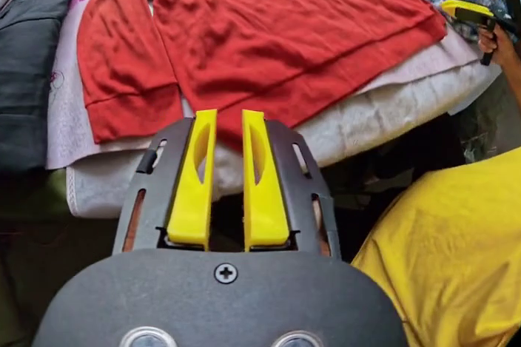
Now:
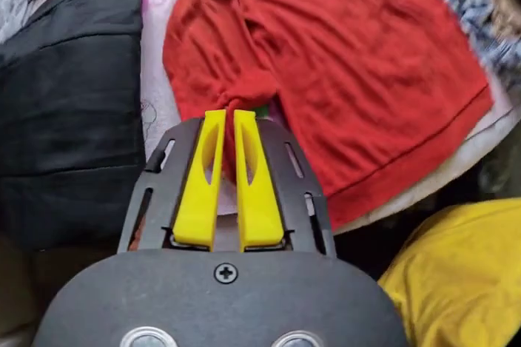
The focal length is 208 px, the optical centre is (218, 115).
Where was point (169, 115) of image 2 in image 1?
[72, 80]
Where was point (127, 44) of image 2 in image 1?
[49, 25]
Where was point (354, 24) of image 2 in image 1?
out of view
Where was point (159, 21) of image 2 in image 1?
[81, 10]
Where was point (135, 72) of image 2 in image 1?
[50, 45]
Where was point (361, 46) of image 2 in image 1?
out of view
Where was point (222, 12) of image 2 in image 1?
out of view
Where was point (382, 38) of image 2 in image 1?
out of view
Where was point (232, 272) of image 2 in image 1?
on the gripper
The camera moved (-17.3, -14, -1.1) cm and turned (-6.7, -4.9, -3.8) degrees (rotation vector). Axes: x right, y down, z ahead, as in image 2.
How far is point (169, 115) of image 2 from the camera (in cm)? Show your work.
Same point in image 1: (72, 80)
Lens distortion: too large to triangulate
Depth by eye ≈ 39.7 cm
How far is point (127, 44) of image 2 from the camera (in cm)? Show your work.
Same point in image 1: (49, 25)
Lens distortion: too large to triangulate
Depth by eye ≈ 38.5 cm
